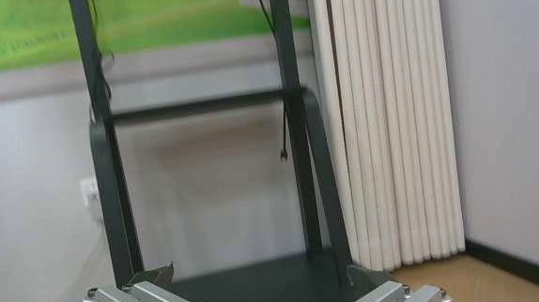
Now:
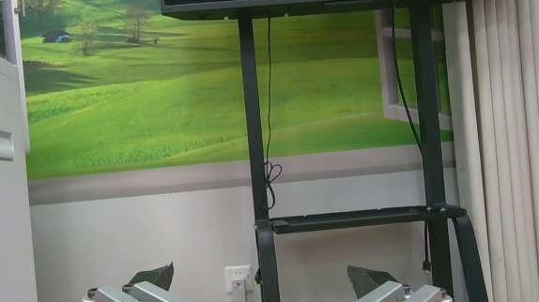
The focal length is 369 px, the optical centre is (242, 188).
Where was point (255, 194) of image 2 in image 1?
[92, 90]
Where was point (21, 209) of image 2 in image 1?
out of view
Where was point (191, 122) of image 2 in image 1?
[14, 15]
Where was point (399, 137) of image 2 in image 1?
[255, 25]
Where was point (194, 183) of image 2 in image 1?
[30, 89]
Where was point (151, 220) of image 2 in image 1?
out of view
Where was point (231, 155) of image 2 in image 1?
[69, 53]
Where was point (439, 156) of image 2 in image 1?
[290, 38]
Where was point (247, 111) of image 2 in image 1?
out of view
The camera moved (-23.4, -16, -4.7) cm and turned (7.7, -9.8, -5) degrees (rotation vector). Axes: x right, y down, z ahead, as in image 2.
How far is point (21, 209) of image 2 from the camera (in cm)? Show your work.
Match in image 1: out of view, so can't triangulate
Depth ≈ 91.2 cm
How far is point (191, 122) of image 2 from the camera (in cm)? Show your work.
Match in image 1: (14, 15)
Lens distortion: small
Without the rotation = (14, 15) rotated by (-7.7, 9.8, 5) degrees = (114, 69)
Parallax in x = 114 − 191 = -77 px
Pixels from centre = 114 − 242 = -128 px
Depth = (focal length × move right − pixels from centre × move ahead) ÷ parallax = (369 × (-23.4) − (-128) × (-4.7)) ÷ (-77) = (-8634.6 − 601.6) ÷ (-77) = -9236.2 ÷ (-77) = 120.0 cm
